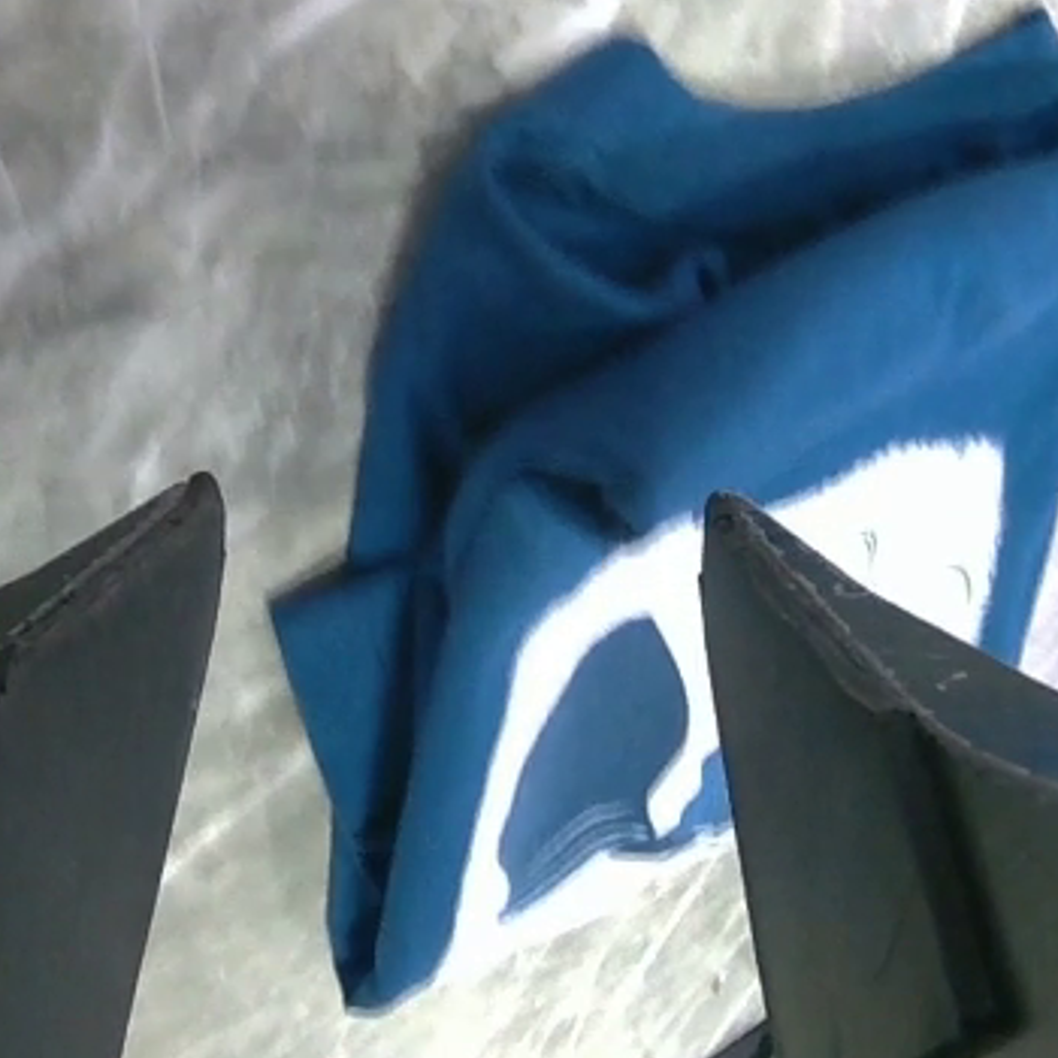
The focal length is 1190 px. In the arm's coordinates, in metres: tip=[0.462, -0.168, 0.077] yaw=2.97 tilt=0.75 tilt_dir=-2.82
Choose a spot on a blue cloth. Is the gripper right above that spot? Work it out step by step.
Blue cloth: pixel (675, 297)
Going straight down, the gripper lands at: (238, 333)
Offset right in the picture: about 0.066 m
Offset up in the picture: about -0.003 m
Picture right, in the arm's axes = (cos(yaw), sin(yaw)) = (cos(2.97), sin(2.97)) = (-0.985, 0.171)
Picture up, in the arm's axes = (-sin(yaw), cos(yaw)) = (-0.171, -0.985)
Move = offset right * picture right + offset up * picture up = 0.066 * (-0.985, 0.171) + (-0.003) * (-0.171, -0.985) = (-0.064, 0.014) m
Goal = tip + move = (0.462, -0.168) + (-0.064, 0.014) = (0.398, -0.154) m
Distance to move = sqrt((-0.064)^2 + 0.014^2) = 0.066 m
Lined up (within 0.02 m)? 0.066 >= 0.02, so no
